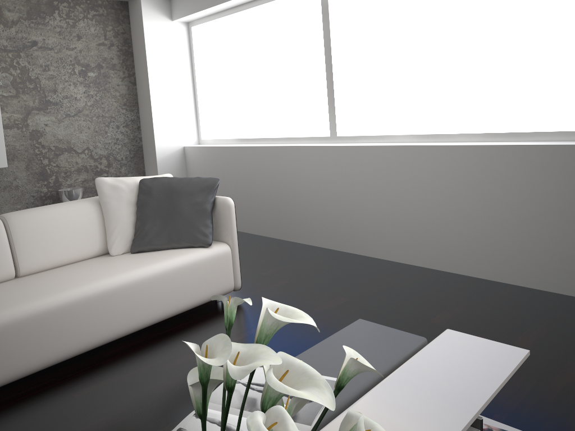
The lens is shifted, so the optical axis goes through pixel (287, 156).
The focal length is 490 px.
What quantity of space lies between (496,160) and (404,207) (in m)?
0.76

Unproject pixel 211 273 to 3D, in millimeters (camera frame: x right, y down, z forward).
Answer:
(-458, 704, 2976)

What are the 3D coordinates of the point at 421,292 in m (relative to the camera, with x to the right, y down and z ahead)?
(0.83, 0.84, 3.05)

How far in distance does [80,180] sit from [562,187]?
4.33m

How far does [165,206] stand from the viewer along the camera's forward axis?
313 centimetres

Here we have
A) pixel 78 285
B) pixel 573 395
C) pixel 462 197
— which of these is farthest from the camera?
pixel 462 197

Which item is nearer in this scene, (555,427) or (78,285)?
(555,427)

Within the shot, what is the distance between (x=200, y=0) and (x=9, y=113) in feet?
6.97

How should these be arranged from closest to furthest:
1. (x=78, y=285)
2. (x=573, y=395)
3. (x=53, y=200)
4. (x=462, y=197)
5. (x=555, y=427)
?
1. (x=555, y=427)
2. (x=573, y=395)
3. (x=78, y=285)
4. (x=462, y=197)
5. (x=53, y=200)

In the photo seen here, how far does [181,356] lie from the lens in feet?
8.07

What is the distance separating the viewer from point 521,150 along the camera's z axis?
9.62 feet

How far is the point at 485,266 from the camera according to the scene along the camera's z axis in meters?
3.18

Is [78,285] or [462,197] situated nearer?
[78,285]

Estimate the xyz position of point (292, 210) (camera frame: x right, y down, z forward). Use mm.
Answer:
(48, 483, 4418)

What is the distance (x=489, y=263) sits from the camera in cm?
316

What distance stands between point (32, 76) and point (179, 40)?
1563 mm

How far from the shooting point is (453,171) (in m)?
3.26

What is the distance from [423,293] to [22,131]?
3888mm

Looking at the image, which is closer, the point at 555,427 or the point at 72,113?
the point at 555,427

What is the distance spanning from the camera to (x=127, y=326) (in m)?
2.58

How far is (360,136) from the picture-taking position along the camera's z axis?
4035mm

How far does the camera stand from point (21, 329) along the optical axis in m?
2.21

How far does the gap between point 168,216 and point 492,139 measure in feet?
7.07
